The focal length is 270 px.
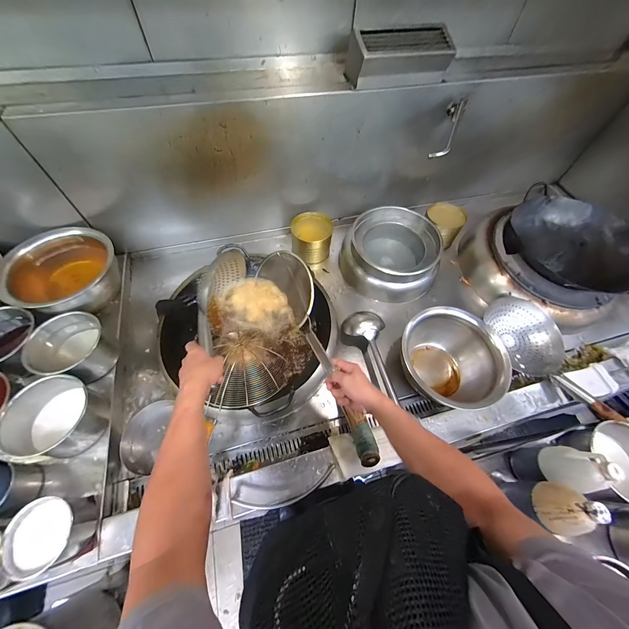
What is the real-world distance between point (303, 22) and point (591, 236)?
120.9cm

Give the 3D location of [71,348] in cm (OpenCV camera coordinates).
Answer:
(-71.3, 9.9, 79.9)

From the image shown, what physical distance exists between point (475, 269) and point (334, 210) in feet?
2.050

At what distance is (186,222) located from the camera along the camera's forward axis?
1064mm

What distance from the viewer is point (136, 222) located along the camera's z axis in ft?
3.261

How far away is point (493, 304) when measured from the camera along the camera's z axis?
37.40 inches

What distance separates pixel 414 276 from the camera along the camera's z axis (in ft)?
3.221

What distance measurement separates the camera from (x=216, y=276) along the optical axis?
0.796 m

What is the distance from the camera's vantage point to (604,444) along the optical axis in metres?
0.684

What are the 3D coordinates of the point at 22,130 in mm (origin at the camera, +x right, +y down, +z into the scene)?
(-696, -439, 647)

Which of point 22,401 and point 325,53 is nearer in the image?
point 22,401

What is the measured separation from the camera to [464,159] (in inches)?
56.50

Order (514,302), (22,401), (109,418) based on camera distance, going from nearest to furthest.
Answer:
(22,401), (109,418), (514,302)

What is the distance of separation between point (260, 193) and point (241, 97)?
12.37 inches

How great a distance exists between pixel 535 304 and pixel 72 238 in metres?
1.515

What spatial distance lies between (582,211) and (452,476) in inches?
50.43

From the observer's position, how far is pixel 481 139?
4.333 feet

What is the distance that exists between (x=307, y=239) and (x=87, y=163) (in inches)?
27.20

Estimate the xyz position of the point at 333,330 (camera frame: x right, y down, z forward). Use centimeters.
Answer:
(6.0, 5.1, 87.0)

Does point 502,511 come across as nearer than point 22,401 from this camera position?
Yes

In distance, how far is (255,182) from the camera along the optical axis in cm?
95.7

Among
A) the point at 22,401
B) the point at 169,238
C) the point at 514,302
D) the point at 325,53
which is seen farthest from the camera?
the point at 169,238

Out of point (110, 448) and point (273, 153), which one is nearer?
point (110, 448)
